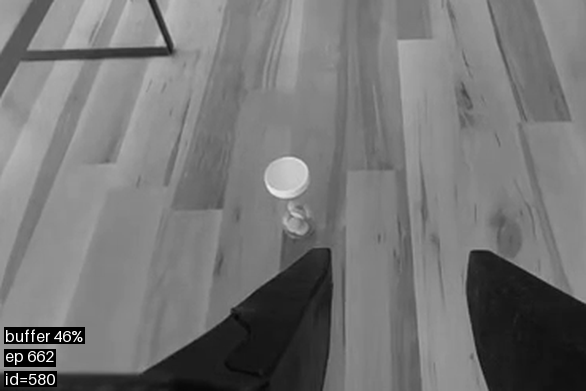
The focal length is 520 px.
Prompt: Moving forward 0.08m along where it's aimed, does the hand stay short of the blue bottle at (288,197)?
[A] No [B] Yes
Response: B

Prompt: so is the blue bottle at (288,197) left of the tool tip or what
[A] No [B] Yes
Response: B

